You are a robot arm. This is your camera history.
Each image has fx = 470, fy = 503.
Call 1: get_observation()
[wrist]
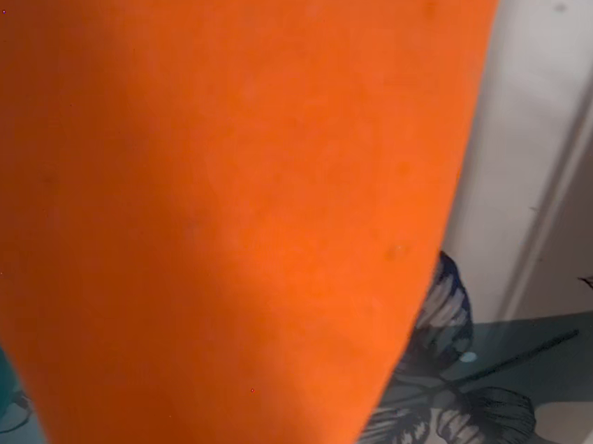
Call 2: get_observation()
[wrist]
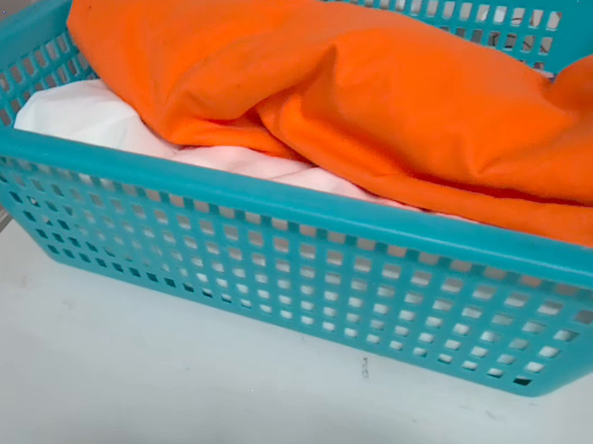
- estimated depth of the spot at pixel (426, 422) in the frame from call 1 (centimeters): 34
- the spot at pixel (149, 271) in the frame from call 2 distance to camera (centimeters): 24
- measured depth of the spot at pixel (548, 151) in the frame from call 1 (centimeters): 20
